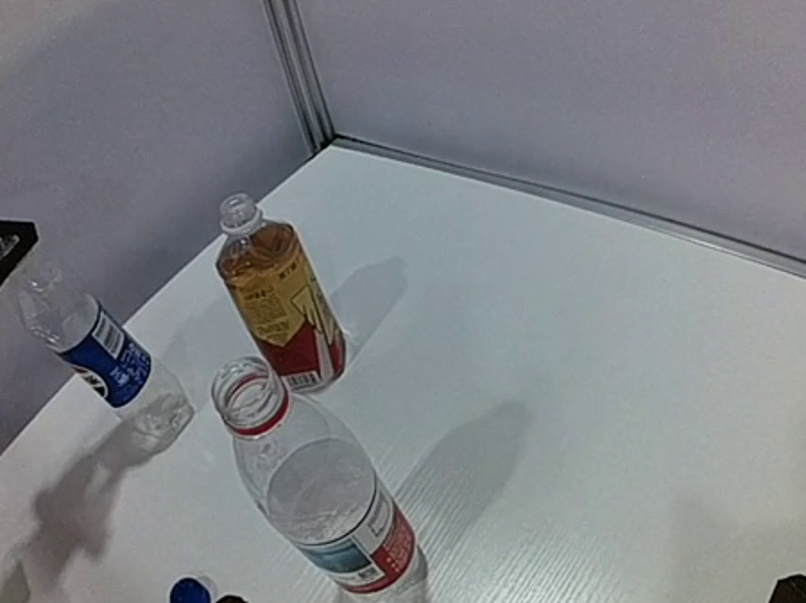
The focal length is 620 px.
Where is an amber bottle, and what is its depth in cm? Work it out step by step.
Position in the image: (282, 303)
Edges: (239, 312), (314, 274)
Size in the image = sqrt((314 - 239)^2 + (312 - 274)^2) = 84 px
Actual size ≈ 7.1 cm
Depth = focal length * actual size / size in the image = 620 * 7.1 / 84 = 52.4 cm
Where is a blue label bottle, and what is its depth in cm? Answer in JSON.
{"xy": [94, 351], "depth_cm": 42.7}
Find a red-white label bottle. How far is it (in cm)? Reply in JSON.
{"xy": [326, 500], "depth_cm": 30.1}
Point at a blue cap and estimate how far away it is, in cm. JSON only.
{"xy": [190, 596], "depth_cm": 40.2}
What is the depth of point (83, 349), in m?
0.420
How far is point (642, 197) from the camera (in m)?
0.659
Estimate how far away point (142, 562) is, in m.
0.443
